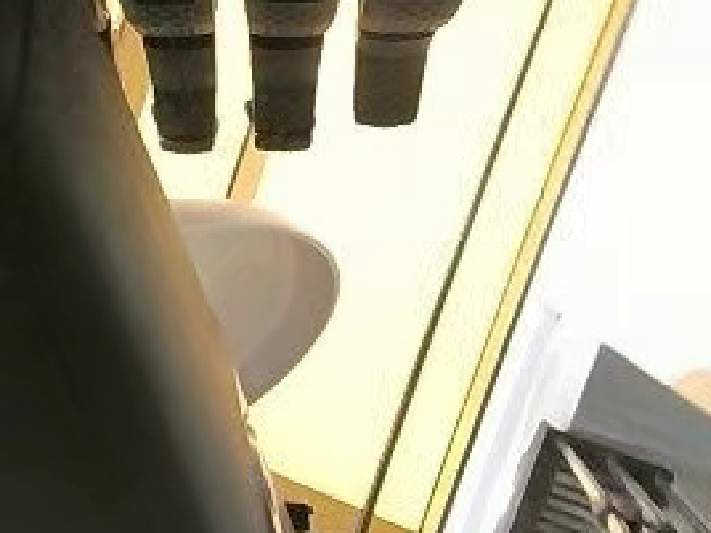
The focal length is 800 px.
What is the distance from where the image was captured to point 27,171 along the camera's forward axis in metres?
0.05

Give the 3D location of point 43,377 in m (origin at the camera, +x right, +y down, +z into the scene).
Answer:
(-0.024, 0.009, 0.058)

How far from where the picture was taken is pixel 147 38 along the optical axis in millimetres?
148

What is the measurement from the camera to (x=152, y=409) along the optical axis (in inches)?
2.61

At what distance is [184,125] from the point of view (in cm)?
17.4

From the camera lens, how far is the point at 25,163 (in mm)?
51

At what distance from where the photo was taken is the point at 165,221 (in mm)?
69

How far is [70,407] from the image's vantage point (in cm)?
6.0

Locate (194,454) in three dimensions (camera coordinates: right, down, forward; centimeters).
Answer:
(-1.5, 1.7, 7.2)

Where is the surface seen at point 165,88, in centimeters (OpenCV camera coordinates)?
(-3.9, -3.7, 16.1)

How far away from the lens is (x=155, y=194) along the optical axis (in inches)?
2.67

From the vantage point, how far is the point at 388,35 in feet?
0.51
